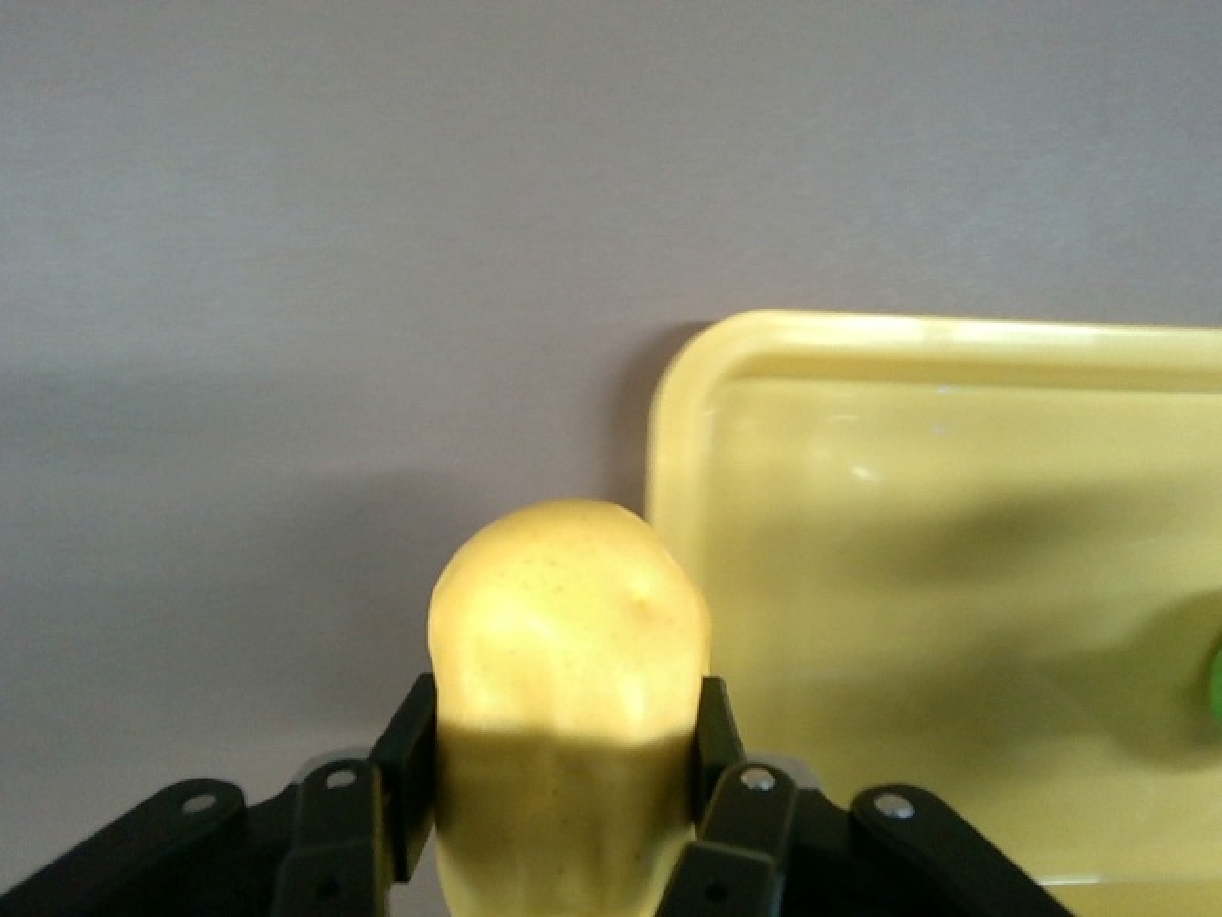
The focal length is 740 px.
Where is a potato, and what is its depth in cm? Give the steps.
Pixel: (566, 621)
Edge pixels: (438, 707), (695, 707)
Apparent size = 695 − 438 = 257 px
Real size ≈ 4.8 cm
Distance from the camera = focal length × real size ÷ apparent size = 740 × 4.8 ÷ 257 = 13.8 cm
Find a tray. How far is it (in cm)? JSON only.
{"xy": [944, 526], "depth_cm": 27.9}
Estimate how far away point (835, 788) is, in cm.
29.3
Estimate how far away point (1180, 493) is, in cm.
28.4
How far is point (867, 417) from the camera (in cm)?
26.9
